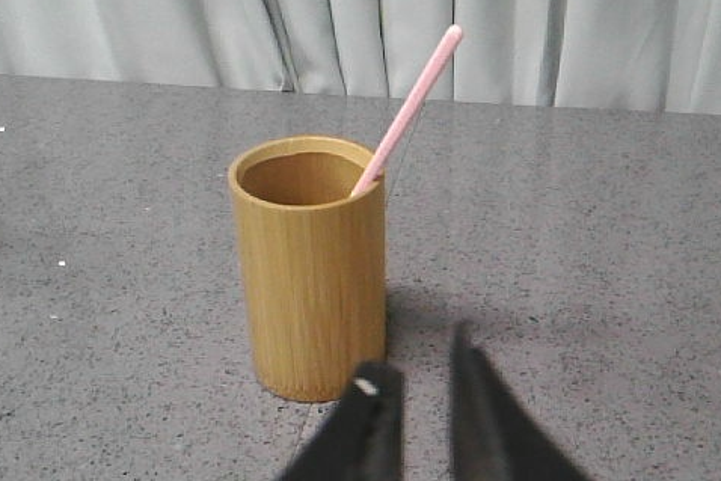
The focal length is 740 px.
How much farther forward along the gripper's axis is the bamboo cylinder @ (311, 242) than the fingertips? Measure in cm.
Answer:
About 23.8 centimetres
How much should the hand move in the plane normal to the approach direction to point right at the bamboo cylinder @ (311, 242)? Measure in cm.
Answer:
Left: 5.2 centimetres, down: 7.2 centimetres
